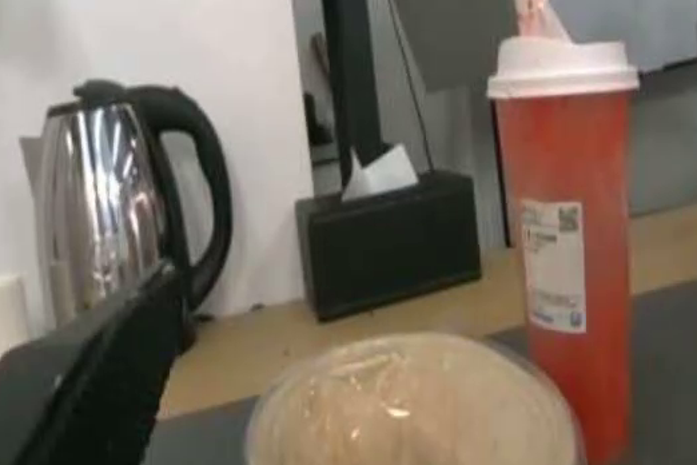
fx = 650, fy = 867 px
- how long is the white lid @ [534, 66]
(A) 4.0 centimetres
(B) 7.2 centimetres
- B
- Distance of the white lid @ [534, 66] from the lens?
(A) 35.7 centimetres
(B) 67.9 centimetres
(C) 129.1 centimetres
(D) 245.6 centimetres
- A
